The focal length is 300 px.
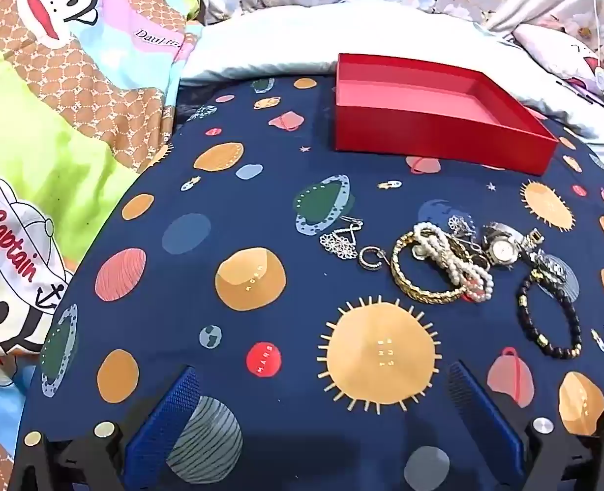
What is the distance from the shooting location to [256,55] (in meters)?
0.448

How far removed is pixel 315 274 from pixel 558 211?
0.838 ft

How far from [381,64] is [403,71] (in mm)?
37

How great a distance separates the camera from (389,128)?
25.6 cm

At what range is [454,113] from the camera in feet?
1.159

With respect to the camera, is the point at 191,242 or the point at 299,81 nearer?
the point at 191,242

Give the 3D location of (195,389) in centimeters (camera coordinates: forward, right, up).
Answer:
(10.6, -4.4, -5.7)

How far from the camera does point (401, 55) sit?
448 millimetres

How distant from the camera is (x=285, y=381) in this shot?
5.76 inches

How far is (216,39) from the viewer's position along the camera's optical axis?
61.9 cm

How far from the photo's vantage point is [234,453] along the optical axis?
121 mm

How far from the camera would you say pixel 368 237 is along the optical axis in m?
0.209

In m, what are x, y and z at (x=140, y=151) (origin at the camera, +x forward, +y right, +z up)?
(0.359, -0.221, 0.132)

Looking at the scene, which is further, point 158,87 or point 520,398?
point 158,87

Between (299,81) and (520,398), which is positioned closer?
(520,398)

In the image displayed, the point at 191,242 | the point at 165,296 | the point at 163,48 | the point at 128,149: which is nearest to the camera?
the point at 165,296

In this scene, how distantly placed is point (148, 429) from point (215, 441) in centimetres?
7.4

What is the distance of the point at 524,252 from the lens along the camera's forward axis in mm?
183

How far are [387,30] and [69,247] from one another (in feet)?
2.848

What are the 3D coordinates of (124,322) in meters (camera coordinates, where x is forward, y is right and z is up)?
(0.173, -0.120, -0.049)

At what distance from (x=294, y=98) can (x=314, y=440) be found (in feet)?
1.308

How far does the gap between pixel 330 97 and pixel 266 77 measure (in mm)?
144

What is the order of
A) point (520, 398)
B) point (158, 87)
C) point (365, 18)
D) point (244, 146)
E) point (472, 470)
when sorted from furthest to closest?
point (365, 18)
point (158, 87)
point (244, 146)
point (520, 398)
point (472, 470)
